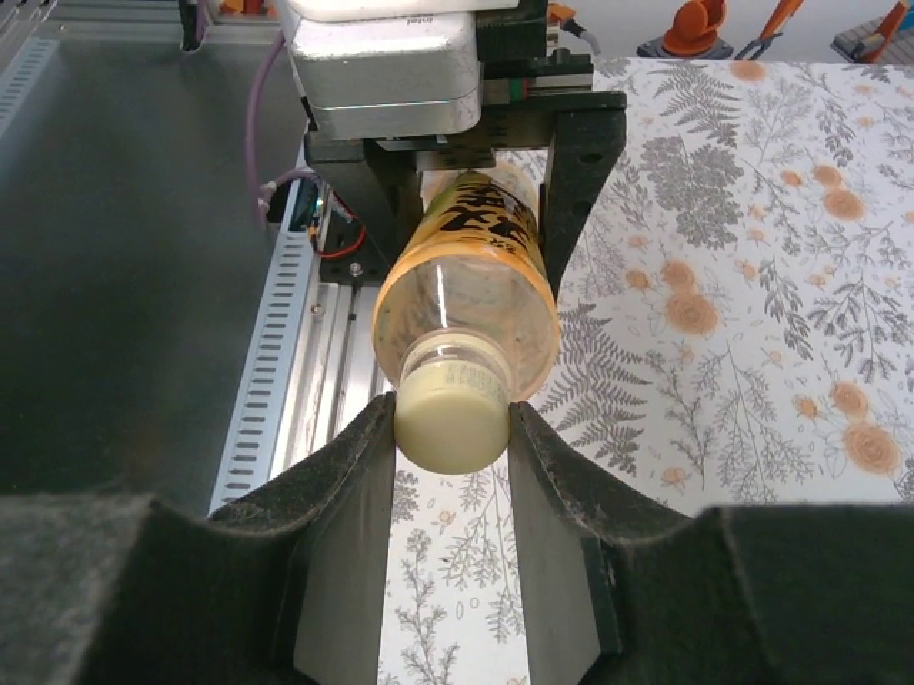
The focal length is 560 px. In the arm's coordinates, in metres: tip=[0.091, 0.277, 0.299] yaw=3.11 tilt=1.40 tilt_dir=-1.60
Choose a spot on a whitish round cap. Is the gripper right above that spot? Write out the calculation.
Whitish round cap: pixel (452, 400)
Where the gripper would land: (453, 412)
Gap right in the image ≈ 0.000 m
Gap up in the image ≈ -0.002 m
Image right, in the arm's axes = (cos(yaw), sin(yaw)) = (cos(3.11), sin(3.11)) = (-1.000, 0.032)
Image up, in the arm's axes = (-sin(yaw), cos(yaw)) = (-0.032, -1.000)
Move = gap right × image right + gap up × image up = 0.000 × (-1.000, 0.032) + (-0.002) × (-0.032, -1.000) = (0.000, 0.002) m
Goal = tip + move = (0.091, 0.277) + (0.000, 0.002) = (0.091, 0.279) m
Length of the move = √(0.000² + 0.002²) = 0.002 m
Lined up (within 0.02 m)? 0.002 < 0.02, so yes
